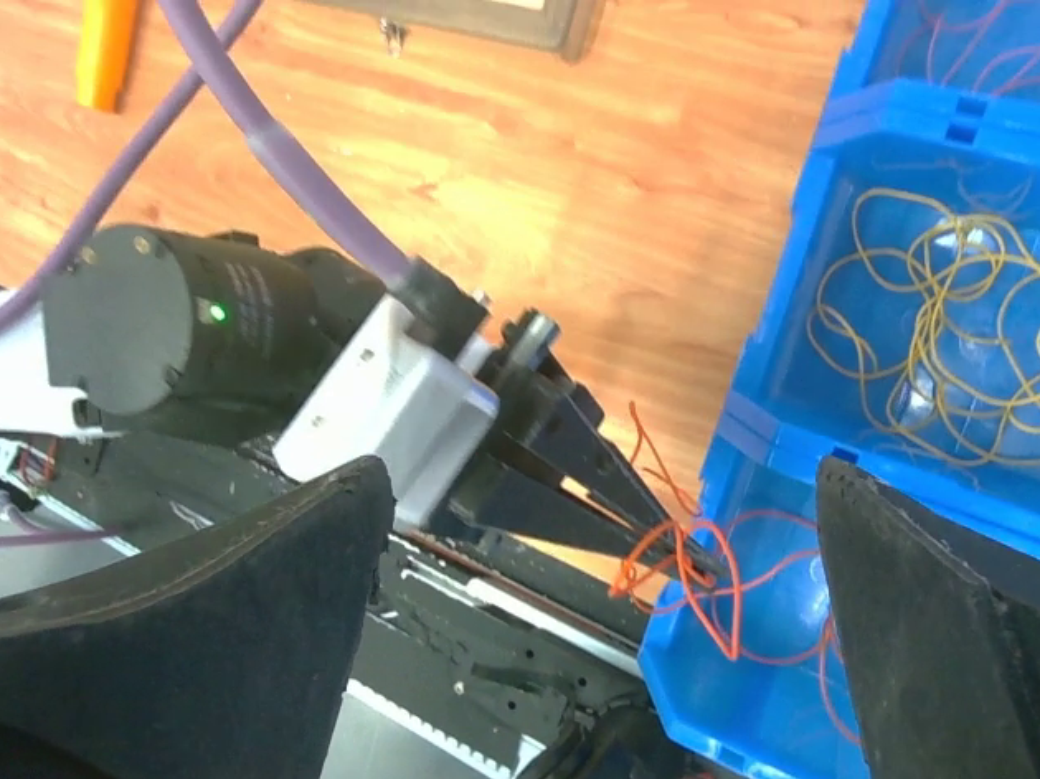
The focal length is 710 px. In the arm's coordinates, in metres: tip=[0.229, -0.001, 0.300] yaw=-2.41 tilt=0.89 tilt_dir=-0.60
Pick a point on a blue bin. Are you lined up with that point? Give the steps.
Blue bin: at (740, 708)
Where the gripper would land if it went straight down: (737, 417)
Error right in the picture ≈ 0.000 m
Error up in the picture ≈ -0.151 m
Picture right, in the arm's axes = (cos(yaw), sin(yaw)) = (cos(-2.41), sin(-2.41)) = (-0.744, -0.668)
Picture up, in the arm's axes = (-sin(yaw), cos(yaw)) = (0.668, -0.744)
Move = error right × picture right + error up × picture up = 0.000 × (-0.744, -0.668) + (-0.151) × (0.668, -0.744) = (-0.101, 0.112) m
New position = tip + move = (0.229, -0.001) + (-0.101, 0.112) = (0.128, 0.111) m
Distance to move = √((-0.101)² + 0.112²) = 0.151 m
Lined up (within 0.02 m)? 0.151 ≥ 0.02, so no
